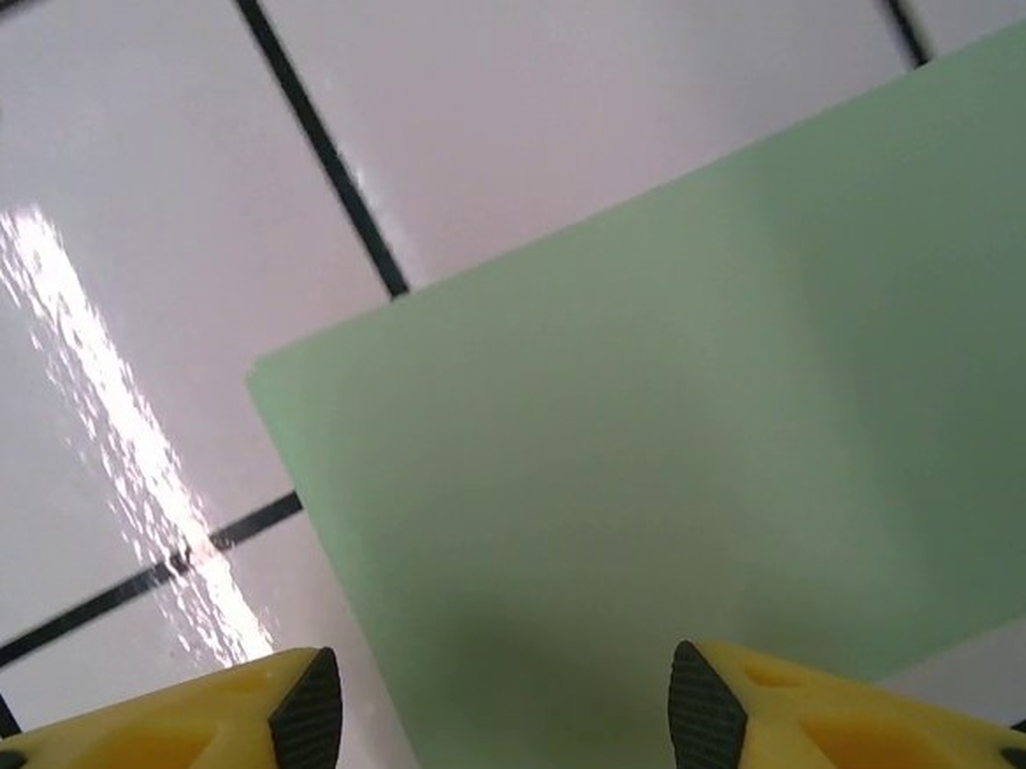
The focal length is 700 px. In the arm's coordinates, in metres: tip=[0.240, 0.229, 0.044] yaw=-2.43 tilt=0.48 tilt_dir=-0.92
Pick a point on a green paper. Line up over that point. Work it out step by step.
Green paper: at (686, 439)
Spot straight below the gripper: (499, 623)
Offset right in the image ≈ 0.034 m
Offset up in the image ≈ 0.033 m
Image right, in the arm's axes = (cos(yaw), sin(yaw)) = (cos(-2.43), sin(-2.43)) = (-0.757, -0.653)
Image up, in the arm's axes = (-sin(yaw), cos(yaw)) = (0.653, -0.757)
Move = offset right * image right + offset up * image up = 0.034 * (-0.757, -0.653) + 0.033 * (0.653, -0.757) = (-0.004, -0.047) m
New position = tip + move = (0.240, 0.229) + (-0.004, -0.047) = (0.236, 0.182) m
Length of the move = sqrt((-0.004)^2 + (-0.047)^2) = 0.047 m
Lined up before the move (within 0.02 m)? 0.047 >= 0.02, so no
